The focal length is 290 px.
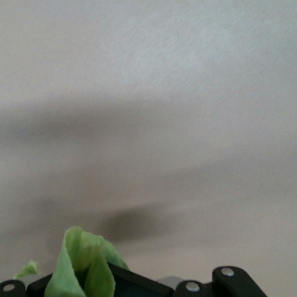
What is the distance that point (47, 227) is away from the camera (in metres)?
0.240

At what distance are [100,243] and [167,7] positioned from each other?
166 millimetres

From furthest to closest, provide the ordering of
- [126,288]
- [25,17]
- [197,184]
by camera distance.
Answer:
[197,184] > [25,17] > [126,288]

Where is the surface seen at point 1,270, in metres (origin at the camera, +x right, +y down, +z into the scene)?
(-0.131, 0.108, 0.246)

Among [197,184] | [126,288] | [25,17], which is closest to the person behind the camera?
[126,288]

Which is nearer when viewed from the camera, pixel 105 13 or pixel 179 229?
pixel 105 13

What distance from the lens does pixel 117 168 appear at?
233mm

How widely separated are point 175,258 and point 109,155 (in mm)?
108

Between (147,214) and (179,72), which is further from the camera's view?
(147,214)

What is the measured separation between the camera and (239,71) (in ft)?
0.731

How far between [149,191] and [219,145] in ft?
0.217

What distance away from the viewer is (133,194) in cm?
23.8

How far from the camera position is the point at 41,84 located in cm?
21.4

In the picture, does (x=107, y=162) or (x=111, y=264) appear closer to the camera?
(x=111, y=264)

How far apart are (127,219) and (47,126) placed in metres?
0.100

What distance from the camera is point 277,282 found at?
267 mm

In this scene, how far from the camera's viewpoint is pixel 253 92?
8.95 inches

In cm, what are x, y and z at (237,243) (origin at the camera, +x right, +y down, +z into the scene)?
(7.5, 8.1, 25.5)

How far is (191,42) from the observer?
0.215 m

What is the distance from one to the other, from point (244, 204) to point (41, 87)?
0.187 m

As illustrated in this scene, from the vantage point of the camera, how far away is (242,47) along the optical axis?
0.219 metres

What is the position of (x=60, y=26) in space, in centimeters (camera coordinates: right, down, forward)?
(-6.4, -8.8, 20.6)

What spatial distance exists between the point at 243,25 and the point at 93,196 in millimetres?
172
